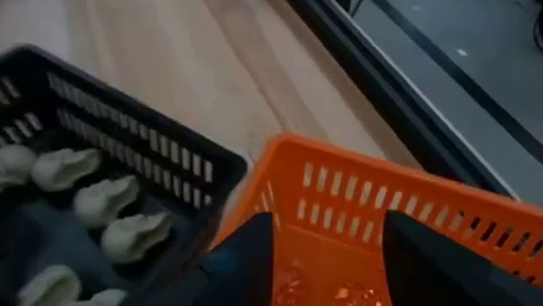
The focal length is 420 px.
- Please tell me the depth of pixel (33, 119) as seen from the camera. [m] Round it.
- ~0.25 m
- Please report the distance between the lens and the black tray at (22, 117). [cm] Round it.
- ~24 cm
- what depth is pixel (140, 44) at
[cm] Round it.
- ~33 cm
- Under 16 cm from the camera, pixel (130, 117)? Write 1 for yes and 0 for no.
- 0
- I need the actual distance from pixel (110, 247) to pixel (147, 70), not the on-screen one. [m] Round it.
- ~0.15 m
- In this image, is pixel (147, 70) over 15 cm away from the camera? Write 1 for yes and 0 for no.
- 1
